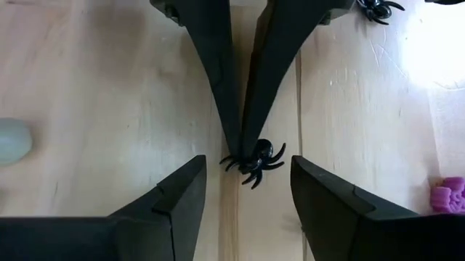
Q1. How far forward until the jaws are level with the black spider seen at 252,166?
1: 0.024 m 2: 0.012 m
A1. 2

